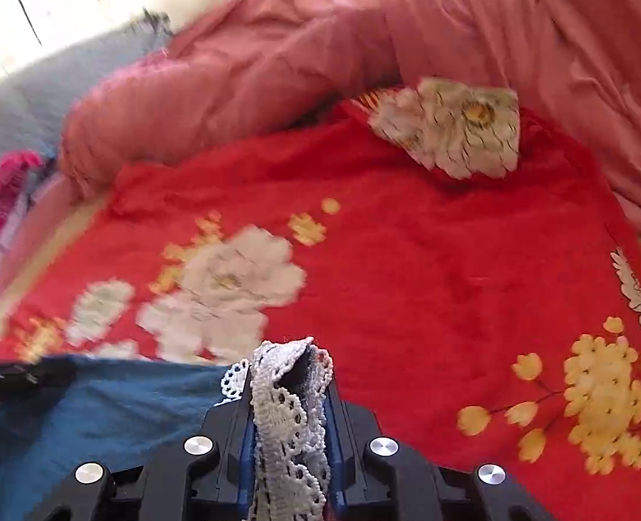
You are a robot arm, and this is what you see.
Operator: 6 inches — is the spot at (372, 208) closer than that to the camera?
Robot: no
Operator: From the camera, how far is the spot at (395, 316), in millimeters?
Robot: 237 millimeters
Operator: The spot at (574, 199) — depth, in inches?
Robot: 9.8 inches
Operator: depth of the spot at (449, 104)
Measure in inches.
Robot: 11.0 inches
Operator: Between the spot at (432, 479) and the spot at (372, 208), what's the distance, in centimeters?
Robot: 29.5 centimeters
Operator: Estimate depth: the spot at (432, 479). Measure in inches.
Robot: 2.5 inches
